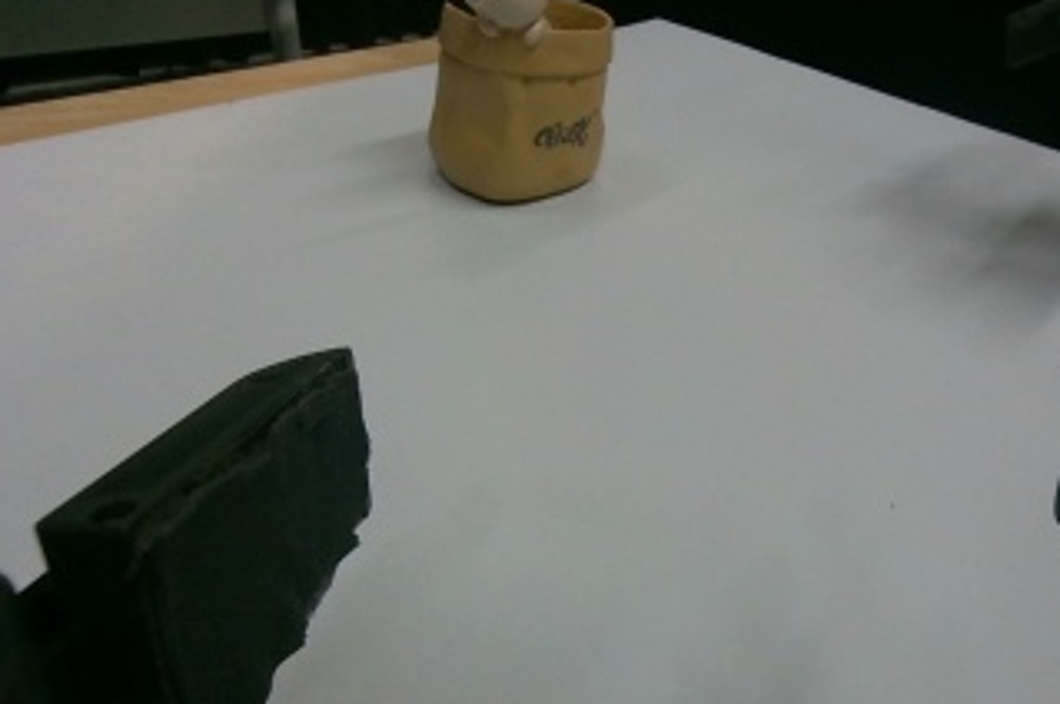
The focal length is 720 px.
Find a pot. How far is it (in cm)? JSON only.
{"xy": [523, 107], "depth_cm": 30.9}
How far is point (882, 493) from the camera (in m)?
0.22
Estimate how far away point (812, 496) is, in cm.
21.7
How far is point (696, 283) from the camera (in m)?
0.30
